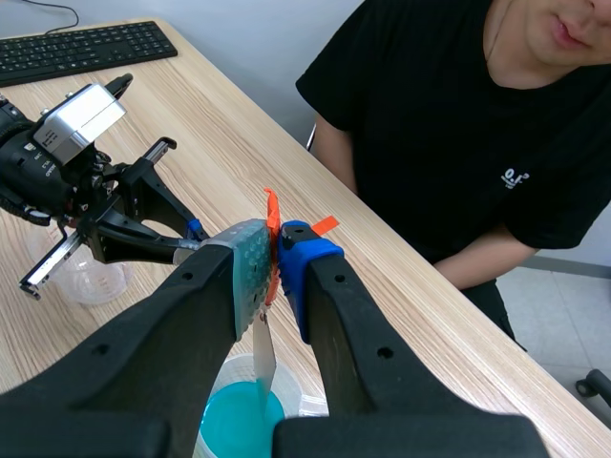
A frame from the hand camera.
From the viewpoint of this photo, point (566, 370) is 127.9 centimeters away.
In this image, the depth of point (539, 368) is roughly 47.8 centimeters.
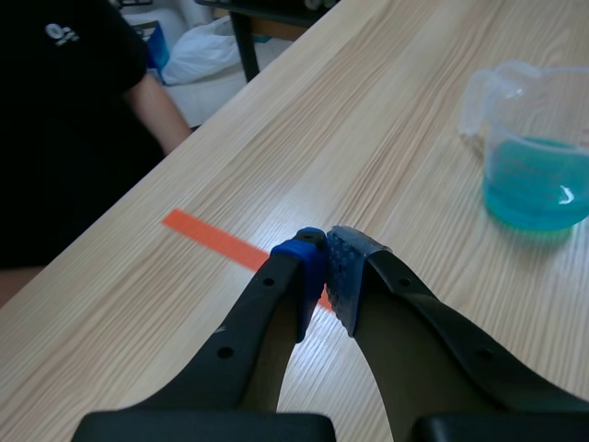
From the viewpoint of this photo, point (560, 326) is 23.2 centimeters away.
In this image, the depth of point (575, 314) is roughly 23.5 centimeters.
